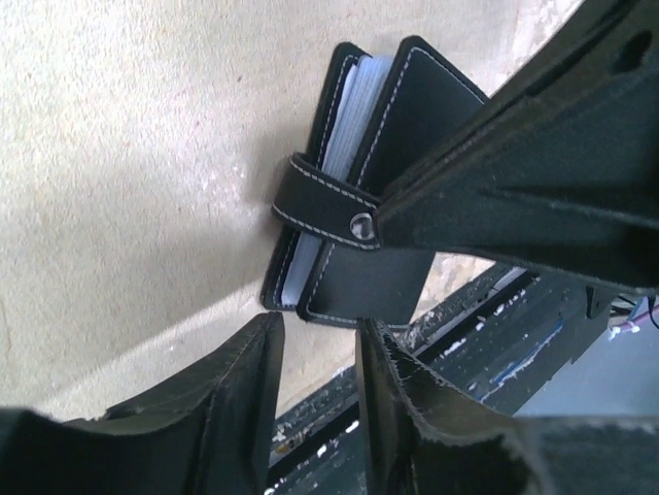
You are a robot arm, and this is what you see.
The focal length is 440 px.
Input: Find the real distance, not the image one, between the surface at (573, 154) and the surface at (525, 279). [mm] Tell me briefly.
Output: Somewhere around 219 mm.
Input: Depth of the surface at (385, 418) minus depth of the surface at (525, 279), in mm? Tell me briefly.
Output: Just about -225 mm.
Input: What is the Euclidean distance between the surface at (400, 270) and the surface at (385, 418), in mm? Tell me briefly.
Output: ~108 mm
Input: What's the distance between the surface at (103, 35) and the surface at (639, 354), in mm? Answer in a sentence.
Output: I'd say 625 mm.
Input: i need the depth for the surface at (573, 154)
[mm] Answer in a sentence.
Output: Its depth is about 106 mm.
